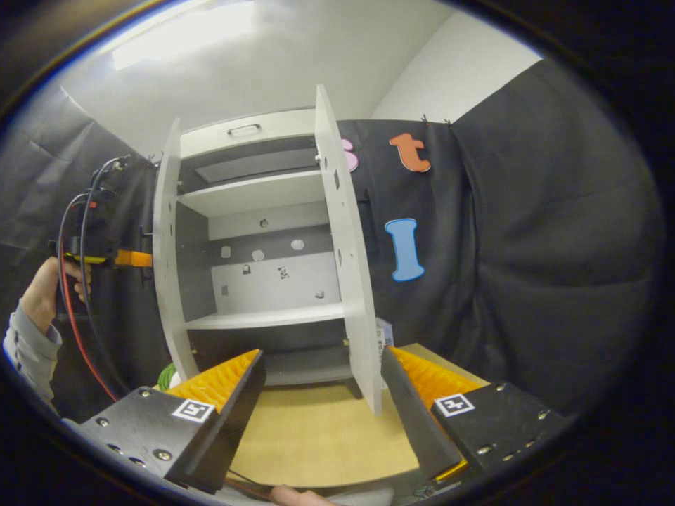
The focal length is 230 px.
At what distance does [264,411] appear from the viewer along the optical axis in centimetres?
50.6

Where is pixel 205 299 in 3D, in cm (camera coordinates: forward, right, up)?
(73.2, -49.7, -20.0)

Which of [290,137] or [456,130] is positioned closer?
[290,137]

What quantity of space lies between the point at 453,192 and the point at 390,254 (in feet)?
1.65

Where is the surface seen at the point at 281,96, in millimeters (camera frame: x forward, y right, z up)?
(1481, -450, 1565)

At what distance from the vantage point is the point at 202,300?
708 mm

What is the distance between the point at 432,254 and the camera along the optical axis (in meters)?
1.00

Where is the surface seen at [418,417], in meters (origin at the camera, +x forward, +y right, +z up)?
(0.068, 0.037, -0.080)

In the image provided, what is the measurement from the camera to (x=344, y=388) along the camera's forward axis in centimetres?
65.4

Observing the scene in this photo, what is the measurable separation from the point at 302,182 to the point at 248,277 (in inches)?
18.91

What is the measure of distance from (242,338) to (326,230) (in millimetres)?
638

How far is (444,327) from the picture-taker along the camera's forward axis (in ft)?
3.27

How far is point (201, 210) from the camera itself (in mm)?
754

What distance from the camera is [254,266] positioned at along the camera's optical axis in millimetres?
870

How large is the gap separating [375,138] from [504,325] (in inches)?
48.22

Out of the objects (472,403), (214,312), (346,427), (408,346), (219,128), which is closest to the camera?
(472,403)

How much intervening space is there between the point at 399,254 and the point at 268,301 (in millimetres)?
615

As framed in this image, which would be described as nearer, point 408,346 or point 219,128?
point 219,128

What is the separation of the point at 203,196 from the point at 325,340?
0.80 m

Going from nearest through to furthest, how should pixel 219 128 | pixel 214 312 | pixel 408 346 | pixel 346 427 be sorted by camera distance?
pixel 346 427 → pixel 219 128 → pixel 214 312 → pixel 408 346

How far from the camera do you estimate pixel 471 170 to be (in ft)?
3.21

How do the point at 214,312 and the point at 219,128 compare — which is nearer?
the point at 219,128

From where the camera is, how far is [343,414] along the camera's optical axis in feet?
1.62
